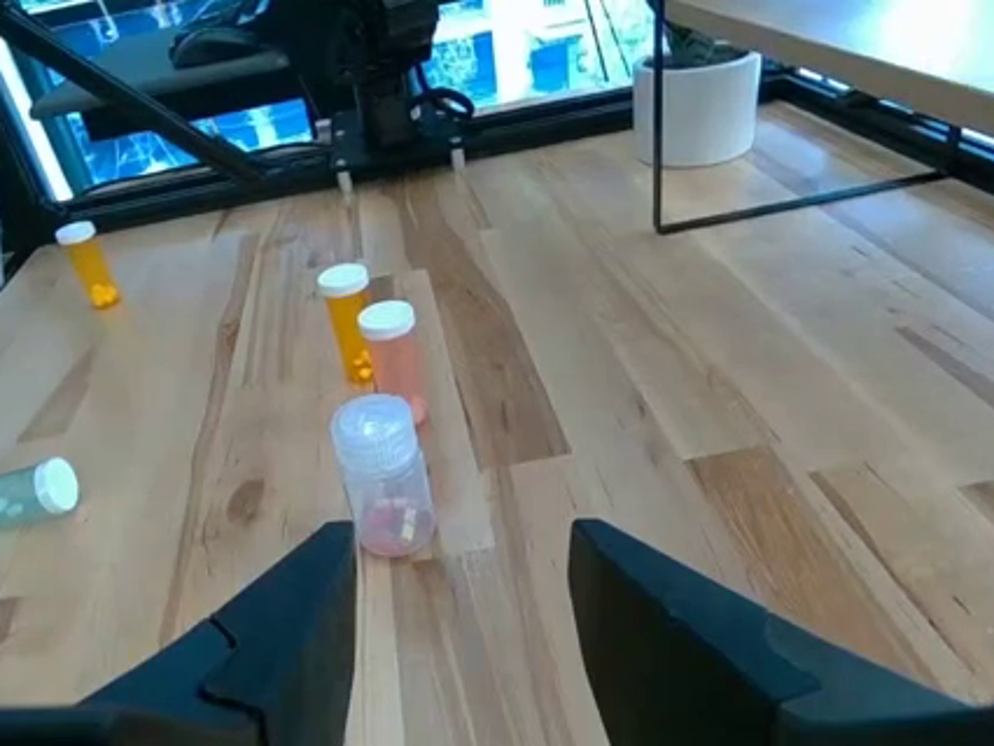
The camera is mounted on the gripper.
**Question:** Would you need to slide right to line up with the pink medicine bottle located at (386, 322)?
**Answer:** No

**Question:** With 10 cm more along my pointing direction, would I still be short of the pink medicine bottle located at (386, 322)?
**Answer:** Yes

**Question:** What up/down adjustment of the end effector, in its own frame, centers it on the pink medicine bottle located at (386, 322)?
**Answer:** Down 2.3 cm

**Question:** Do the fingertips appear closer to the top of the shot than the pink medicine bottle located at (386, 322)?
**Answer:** No

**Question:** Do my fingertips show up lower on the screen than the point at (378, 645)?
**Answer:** No

